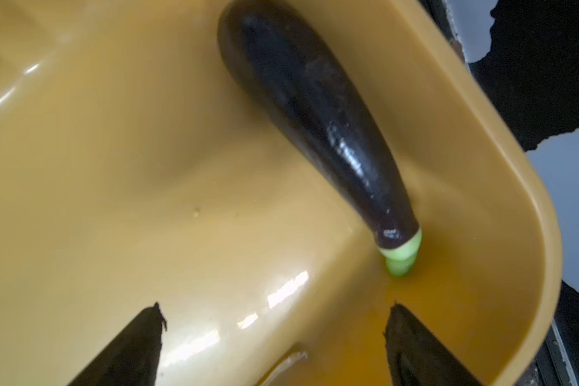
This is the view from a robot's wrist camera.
[request] Which way sideways should the yellow tray at column 85, row 183 move so that it sits halfway across the photo horizontally?
[reply] right
[request] If the fingertips moved straight toward the eggplant at column 279, row 60 and could travel 4 cm, would they reach it? Reply YES or NO.
[reply] NO
[request] Up or down in the image: which way must the yellow tray at column 85, row 183 move to reach the eggplant at column 279, row 60?
[reply] up
